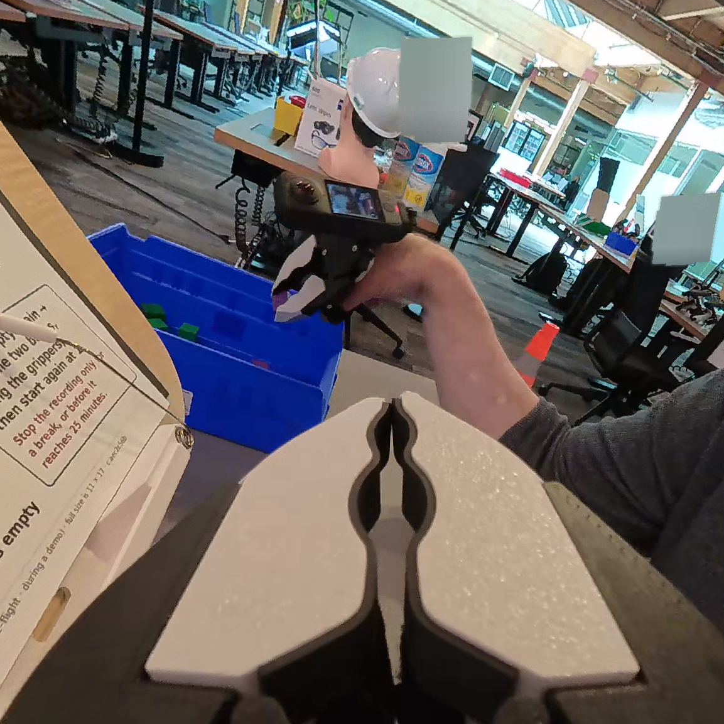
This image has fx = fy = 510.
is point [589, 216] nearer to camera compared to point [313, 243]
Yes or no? no
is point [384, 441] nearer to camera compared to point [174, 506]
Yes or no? yes
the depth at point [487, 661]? 58 millimetres
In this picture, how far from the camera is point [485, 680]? 59 millimetres
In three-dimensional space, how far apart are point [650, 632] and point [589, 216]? 5122 millimetres
